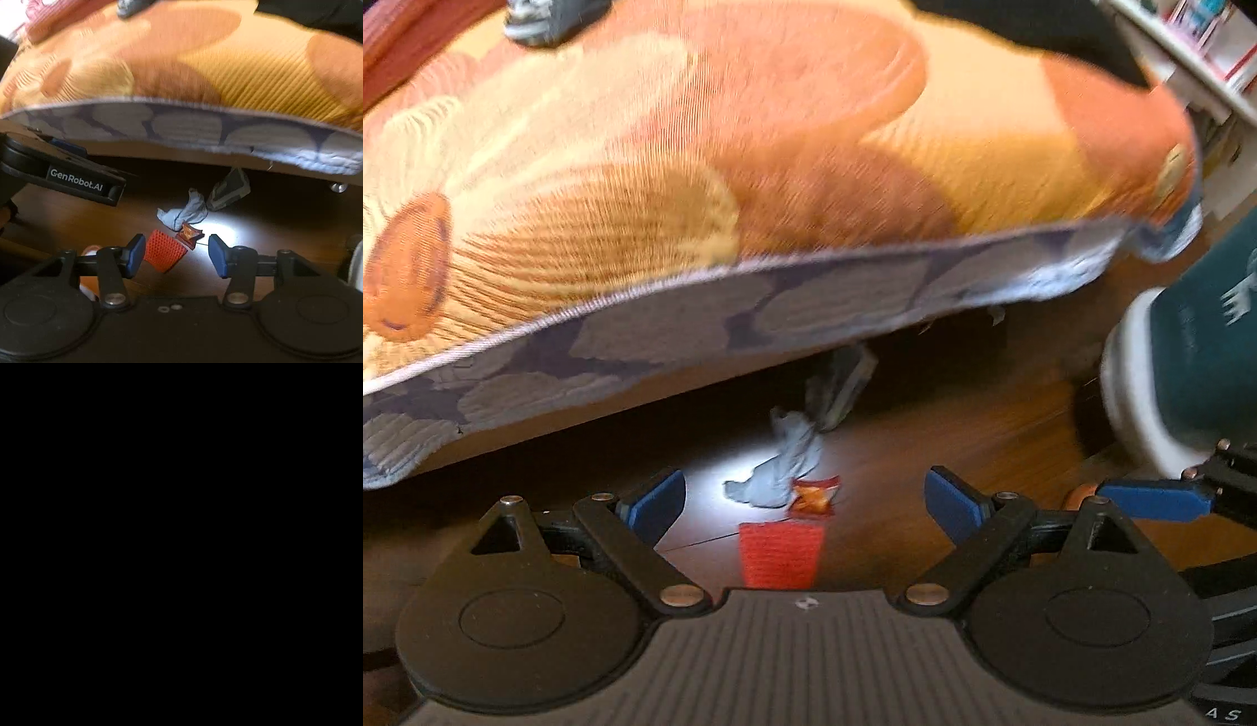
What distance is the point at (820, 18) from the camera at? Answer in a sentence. The estimated depth of the point at (820, 18) from the camera is 18.3 centimetres.
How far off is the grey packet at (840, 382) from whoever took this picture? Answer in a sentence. Seen from the camera, the grey packet at (840, 382) lies at a depth of 51.4 centimetres.
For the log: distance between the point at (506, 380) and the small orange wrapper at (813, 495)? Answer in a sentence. The 3D distance between the point at (506, 380) and the small orange wrapper at (813, 495) comes to 37.8 centimetres.
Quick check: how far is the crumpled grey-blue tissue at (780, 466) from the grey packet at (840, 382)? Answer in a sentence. The Euclidean distance from the crumpled grey-blue tissue at (780, 466) to the grey packet at (840, 382) measures 12.7 centimetres.
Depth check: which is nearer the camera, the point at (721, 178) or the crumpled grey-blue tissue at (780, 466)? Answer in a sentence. Of the point at (721, 178) and the crumpled grey-blue tissue at (780, 466), the lower depth value goes to the point at (721, 178).
